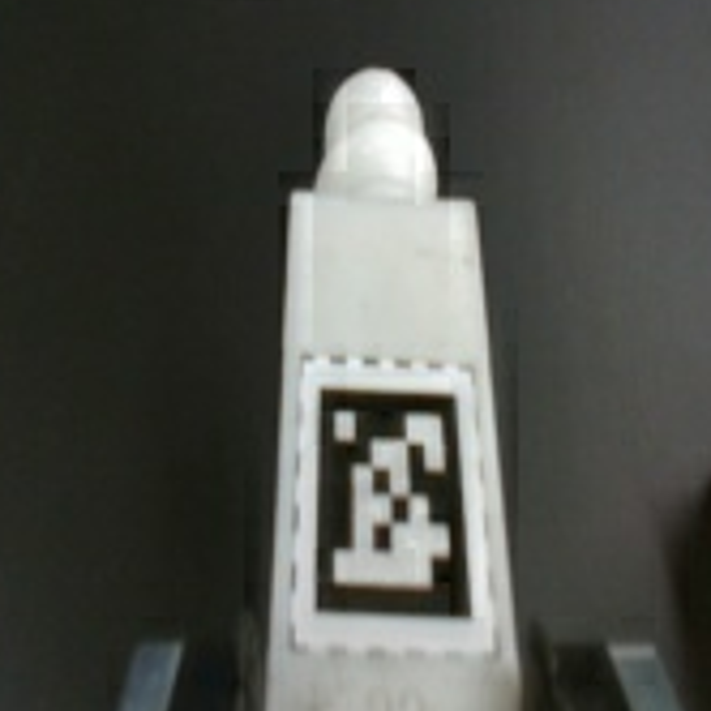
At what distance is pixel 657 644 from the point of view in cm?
17.7

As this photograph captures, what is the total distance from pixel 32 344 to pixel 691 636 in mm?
178

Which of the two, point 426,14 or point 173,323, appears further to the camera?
point 426,14

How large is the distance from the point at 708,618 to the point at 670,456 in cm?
2.6

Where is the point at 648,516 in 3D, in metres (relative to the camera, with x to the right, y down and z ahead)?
(0.079, 0.024, 0.184)

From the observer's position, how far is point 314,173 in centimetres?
19.7

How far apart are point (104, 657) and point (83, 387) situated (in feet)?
0.13

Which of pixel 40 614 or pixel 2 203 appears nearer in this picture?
pixel 40 614

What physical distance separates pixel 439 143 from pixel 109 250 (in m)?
0.10

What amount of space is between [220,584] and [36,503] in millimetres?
48

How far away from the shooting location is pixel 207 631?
0.551ft

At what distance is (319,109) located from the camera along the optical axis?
0.20 m

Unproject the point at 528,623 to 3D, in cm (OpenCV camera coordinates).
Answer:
(4.5, 3.9, 17.5)

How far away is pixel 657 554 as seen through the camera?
18.2 centimetres

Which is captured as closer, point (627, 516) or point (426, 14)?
point (627, 516)

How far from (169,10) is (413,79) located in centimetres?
7.5

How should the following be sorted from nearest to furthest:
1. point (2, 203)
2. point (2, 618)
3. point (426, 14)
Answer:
point (2, 618) → point (2, 203) → point (426, 14)

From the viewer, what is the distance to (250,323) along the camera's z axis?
0.607 feet

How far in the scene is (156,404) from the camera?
17.8cm

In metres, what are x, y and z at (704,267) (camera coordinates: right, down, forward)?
(0.103, -0.015, 0.201)

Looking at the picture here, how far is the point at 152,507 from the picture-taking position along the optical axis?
0.567 ft

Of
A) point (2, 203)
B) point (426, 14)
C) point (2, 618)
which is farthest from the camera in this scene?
point (426, 14)

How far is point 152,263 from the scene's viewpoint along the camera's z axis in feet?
0.61
